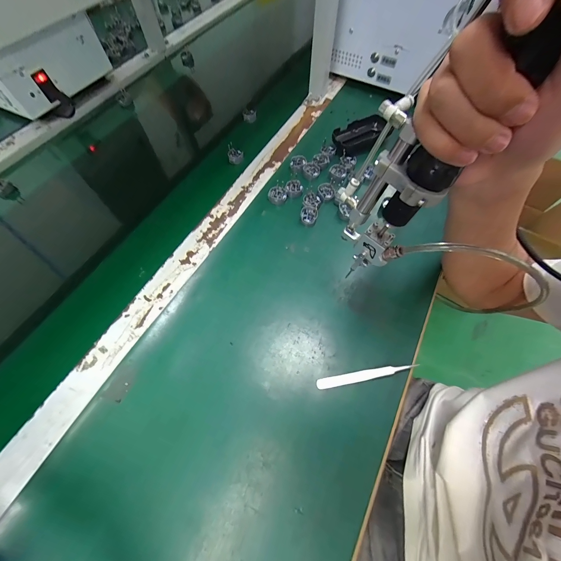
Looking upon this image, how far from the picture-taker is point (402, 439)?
0.409 metres

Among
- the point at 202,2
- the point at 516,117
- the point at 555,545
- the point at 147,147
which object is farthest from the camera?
the point at 202,2

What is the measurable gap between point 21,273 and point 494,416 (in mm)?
1384

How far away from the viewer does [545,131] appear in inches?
5.38

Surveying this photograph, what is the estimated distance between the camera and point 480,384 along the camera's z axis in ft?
3.283

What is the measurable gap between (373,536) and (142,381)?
0.402 metres

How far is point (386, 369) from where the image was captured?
28.9cm

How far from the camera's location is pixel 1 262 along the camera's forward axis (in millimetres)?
914

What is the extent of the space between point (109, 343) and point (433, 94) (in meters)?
0.381

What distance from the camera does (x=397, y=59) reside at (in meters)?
0.515

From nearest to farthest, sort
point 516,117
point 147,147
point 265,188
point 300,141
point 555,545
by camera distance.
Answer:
point 516,117 < point 555,545 < point 265,188 < point 300,141 < point 147,147

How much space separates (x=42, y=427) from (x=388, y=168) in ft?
1.353

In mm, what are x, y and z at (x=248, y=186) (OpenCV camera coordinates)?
(-53, -157, 437)

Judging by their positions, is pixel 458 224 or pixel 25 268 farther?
pixel 25 268

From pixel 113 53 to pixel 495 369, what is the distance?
1.553 metres

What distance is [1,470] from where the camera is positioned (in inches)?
10.24

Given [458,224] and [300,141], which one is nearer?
[458,224]

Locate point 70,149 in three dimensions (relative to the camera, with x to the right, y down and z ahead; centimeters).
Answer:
(-48.0, -30.0, 59.8)

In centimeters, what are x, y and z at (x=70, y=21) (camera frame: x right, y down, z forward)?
(-40.1, -49.4, 50.0)

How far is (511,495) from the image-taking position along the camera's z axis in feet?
0.867

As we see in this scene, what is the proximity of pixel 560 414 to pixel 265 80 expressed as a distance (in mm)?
1046

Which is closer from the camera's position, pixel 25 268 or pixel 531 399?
pixel 531 399

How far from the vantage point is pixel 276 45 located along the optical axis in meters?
0.723
